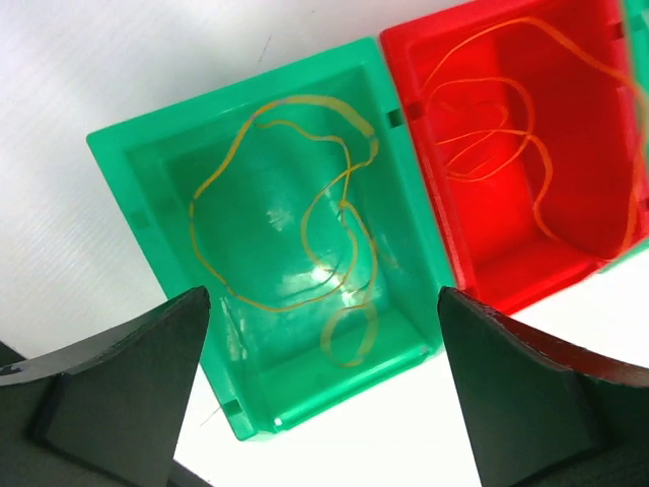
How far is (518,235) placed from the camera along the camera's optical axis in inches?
11.11

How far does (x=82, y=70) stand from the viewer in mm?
208

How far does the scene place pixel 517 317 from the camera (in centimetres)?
29.5

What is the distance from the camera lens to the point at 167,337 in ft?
0.364

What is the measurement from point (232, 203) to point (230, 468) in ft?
0.569

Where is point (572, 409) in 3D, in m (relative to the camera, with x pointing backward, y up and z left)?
(-0.069, -0.028, -0.043)

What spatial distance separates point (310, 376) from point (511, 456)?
158mm

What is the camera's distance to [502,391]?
0.316 feet

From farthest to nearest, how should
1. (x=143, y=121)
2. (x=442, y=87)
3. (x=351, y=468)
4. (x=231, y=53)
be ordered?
(x=351, y=468)
(x=442, y=87)
(x=231, y=53)
(x=143, y=121)

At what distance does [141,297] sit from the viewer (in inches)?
9.13

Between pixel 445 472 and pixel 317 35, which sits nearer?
pixel 317 35

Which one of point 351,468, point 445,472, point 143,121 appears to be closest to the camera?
point 143,121

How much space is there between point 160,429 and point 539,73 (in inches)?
10.38

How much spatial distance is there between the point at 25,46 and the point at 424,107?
0.666 feet

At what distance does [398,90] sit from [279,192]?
95 mm

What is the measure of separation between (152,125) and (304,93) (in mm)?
65

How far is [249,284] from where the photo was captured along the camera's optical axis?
0.243 metres

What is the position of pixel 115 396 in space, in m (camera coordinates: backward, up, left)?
(-0.085, -0.031, 0.045)

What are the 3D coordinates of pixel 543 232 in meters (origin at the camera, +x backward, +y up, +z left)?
(-0.285, 0.012, -0.156)

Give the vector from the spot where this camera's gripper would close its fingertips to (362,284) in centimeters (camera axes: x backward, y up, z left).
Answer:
(-11.1, -0.6, -2.5)

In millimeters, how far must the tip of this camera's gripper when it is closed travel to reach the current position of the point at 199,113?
86

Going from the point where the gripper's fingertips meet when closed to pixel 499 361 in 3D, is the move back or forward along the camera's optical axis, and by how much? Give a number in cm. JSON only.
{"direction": "back", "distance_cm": 5.1}

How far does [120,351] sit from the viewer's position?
8.7cm

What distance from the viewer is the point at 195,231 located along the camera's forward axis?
231mm

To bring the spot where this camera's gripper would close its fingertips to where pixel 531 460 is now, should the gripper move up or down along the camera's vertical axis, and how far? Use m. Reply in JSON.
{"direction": "down", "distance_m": 0.027}

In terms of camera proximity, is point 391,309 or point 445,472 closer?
point 391,309

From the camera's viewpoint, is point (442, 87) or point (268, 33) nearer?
point (268, 33)
